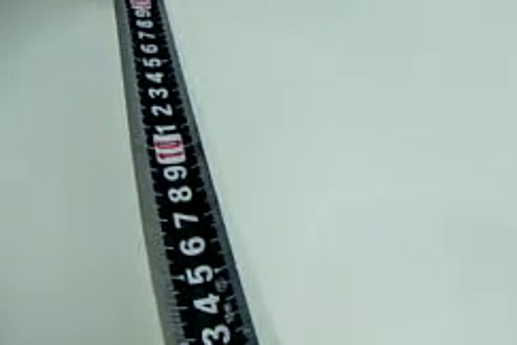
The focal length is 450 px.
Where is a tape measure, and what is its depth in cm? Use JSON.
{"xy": [201, 301], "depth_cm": 13.0}
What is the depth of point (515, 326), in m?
0.131
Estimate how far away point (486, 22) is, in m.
0.217
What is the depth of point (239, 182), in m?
0.167
